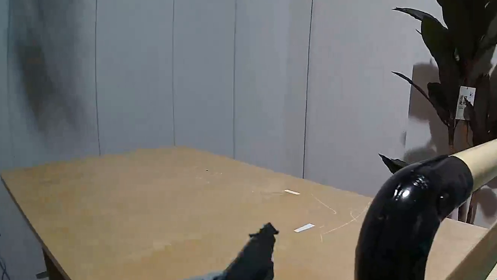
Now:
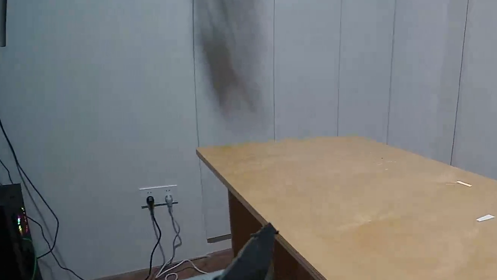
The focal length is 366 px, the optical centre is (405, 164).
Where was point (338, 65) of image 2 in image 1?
[171, 69]
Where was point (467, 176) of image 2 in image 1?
[298, 183]
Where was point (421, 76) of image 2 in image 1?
[266, 80]
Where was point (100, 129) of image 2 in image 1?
out of view
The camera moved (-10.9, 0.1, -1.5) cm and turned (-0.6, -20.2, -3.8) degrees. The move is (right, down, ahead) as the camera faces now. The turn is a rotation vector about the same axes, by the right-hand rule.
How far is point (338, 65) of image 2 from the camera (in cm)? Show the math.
Same point in image 1: (171, 69)
Lens distortion: too large to triangulate
Depth by eye ≈ 220.0 cm
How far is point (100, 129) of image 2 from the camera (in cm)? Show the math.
Same point in image 1: out of view, so can't triangulate
Depth by eye ≈ 146.3 cm
